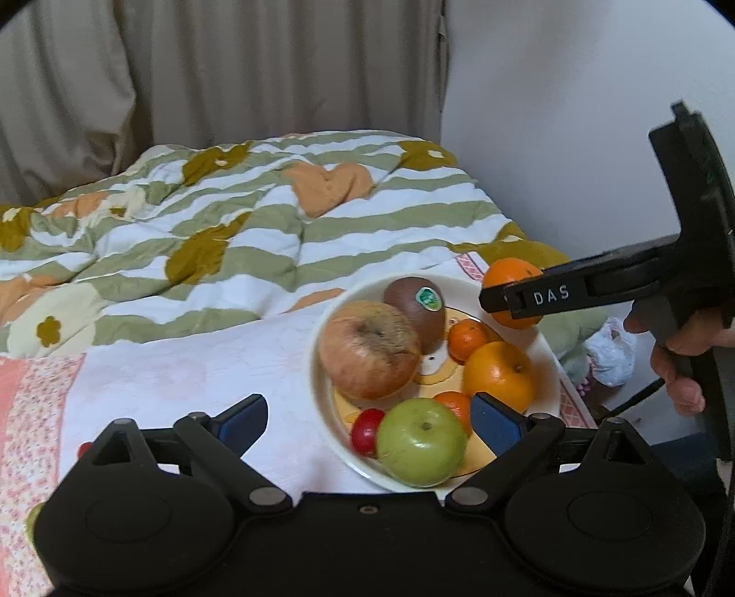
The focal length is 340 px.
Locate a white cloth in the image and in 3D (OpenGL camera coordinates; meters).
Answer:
(183, 372), at (-0.164, -0.046, -0.270)

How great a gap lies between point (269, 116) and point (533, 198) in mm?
963

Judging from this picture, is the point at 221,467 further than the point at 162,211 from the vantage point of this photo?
No

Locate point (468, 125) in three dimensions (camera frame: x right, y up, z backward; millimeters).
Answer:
(339, 661, -995)

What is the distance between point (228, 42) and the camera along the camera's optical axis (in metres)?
0.80

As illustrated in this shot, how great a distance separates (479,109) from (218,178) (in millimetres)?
830

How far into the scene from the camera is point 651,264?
0.364ft

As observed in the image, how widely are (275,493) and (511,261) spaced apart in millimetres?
235

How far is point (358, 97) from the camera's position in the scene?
3.715 feet

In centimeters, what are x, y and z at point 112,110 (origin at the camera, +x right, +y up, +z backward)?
(-82.3, 67.3, -70.5)

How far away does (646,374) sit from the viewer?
1.895 feet

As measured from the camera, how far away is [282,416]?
0.25 m

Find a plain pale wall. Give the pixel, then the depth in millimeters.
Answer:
[574,114], 589 millimeters

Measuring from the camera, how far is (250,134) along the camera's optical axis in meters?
1.11

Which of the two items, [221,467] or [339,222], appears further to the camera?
[339,222]

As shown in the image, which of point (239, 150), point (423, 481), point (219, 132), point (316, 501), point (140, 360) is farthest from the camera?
point (219, 132)

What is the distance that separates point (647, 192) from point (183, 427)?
0.79 meters

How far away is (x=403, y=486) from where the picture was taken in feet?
0.62

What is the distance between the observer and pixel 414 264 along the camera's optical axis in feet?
1.87
